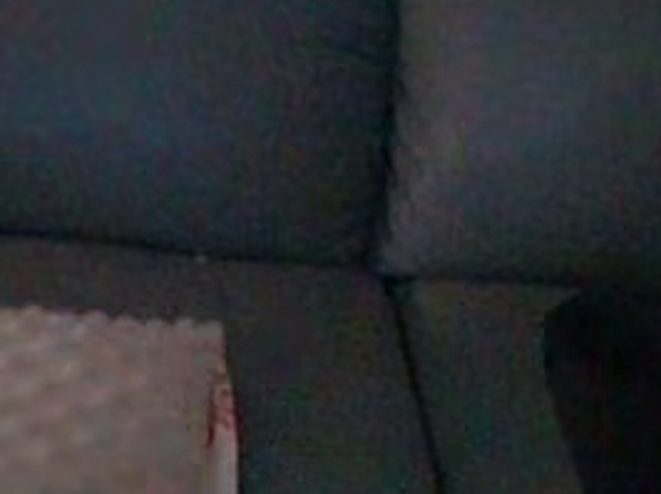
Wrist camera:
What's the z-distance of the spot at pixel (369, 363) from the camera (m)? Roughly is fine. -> approximately 0.53 metres
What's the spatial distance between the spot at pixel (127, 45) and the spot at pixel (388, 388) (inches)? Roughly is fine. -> approximately 10 inches
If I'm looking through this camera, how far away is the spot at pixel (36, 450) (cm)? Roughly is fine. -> approximately 33 centimetres
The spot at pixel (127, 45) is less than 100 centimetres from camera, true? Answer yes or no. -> yes
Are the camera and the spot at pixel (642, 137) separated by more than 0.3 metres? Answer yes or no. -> yes
